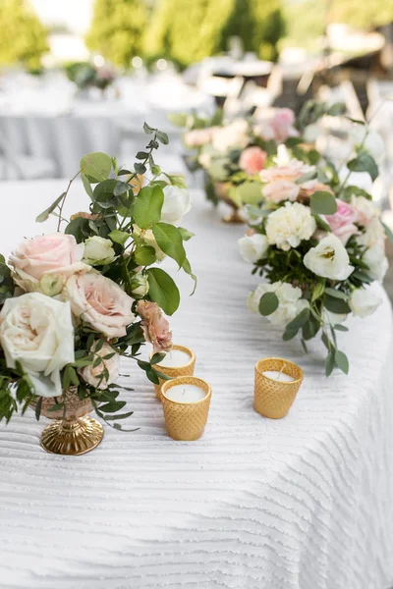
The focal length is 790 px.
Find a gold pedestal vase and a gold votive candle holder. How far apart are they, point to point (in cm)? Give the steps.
Gold pedestal vase: pixel (70, 426), depth ≈ 109.7 cm
Gold votive candle holder: pixel (186, 411), depth ≈ 107.9 cm
Gap in the image plane ≈ 16.2 cm
Depth gap = 109.7 − 107.9 = 1.8 cm
Distance = √(gap in the image plane² + depth gap²) = √(16.2² + 1.8²) = 16.3 cm
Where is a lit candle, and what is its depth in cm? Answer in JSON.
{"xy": [186, 394], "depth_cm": 111.6}
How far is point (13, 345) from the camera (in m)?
0.901
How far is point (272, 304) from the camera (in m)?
1.284
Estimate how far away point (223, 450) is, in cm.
110.8
